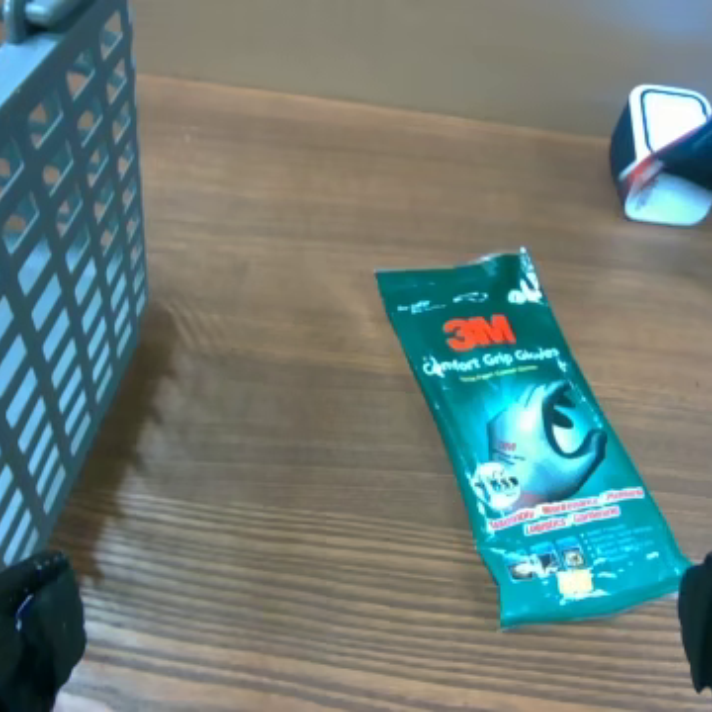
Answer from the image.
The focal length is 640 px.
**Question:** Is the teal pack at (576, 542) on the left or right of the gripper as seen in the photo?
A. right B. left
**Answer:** A.

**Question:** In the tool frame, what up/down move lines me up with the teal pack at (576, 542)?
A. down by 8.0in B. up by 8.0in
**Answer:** A.

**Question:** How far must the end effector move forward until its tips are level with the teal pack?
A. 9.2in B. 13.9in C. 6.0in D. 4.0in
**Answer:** A.

